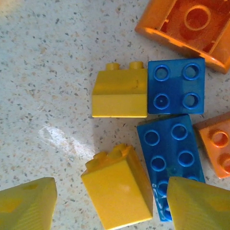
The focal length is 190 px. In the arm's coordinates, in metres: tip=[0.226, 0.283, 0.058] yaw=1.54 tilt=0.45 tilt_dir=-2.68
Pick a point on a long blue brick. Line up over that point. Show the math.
Long blue brick: pixel (172, 153)
Spot straight below the gripper: (117, 174)
Gap right in the picture ≈ 0.031 m
Gap up in the picture ≈ 0.011 m
Picture right, in the arm's axes = (cos(yaw), sin(yaw)) = (cos(1.54), sin(1.54)) = (0.031, 1.000)
Picture up, in the arm's axes = (-sin(yaw), cos(yaw)) = (-1.000, 0.031)
Move = gap right · picture right + gap up · picture up = 0.031 · (0.031, 1.000) + 0.011 · (-1.000, 0.031) = (-0.010, 0.031) m
Goal = tip + move = (0.226, 0.283) + (-0.010, 0.031) = (0.216, 0.314) m
Length of the move = √((-0.010)² + 0.031²) = 0.033 m
Lined up to begin with (within 0.02 m)? 0.033 ≥ 0.02, so no
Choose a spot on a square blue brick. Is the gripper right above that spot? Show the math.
Square blue brick: pixel (176, 86)
Spot straight below the gripper: (117, 174)
Gap right in the picture ≈ 0.032 m
Gap up in the picture ≈ 0.050 m
Picture right, in the arm's axes = (cos(yaw), sin(yaw)) = (cos(1.54), sin(1.54)) = (0.031, 1.000)
Picture up, in the arm's axes = (-sin(yaw), cos(yaw)) = (-1.000, 0.031)
Move = gap right · picture right + gap up · picture up = 0.032 · (0.031, 1.000) + 0.050 · (-1.000, 0.031) = (-0.049, 0.034) m
Goal = tip + move = (0.226, 0.283) + (-0.049, 0.034) = (0.177, 0.317) m
Length of the move = √((-0.049)² + 0.034²) = 0.060 m
Lined up (within 0.02 m)? 0.060 ≥ 0.02, so no
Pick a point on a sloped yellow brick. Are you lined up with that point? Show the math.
Sloped yellow brick: pixel (120, 98)
Spot straight below the gripper: (117, 174)
Gap right in the picture ≈ 0.002 m
Gap up in the picture ≈ 0.044 m
Picture right, in the arm's axes = (cos(yaw), sin(yaw)) = (cos(1.54), sin(1.54)) = (0.031, 1.000)
Picture up, in the arm's axes = (-sin(yaw), cos(yaw)) = (-1.000, 0.031)
Move = gap right · picture right + gap up · picture up = 0.002 · (0.031, 1.000) + 0.044 · (-1.000, 0.031) = (-0.044, 0.003) m
Goal = tip + move = (0.226, 0.283) + (-0.044, 0.003) = (0.182, 0.286) m
Length of the move = √((-0.044)² + 0.003²) = 0.044 m
Lined up (within 0.02 m)? 0.044 ≥ 0.02, so no
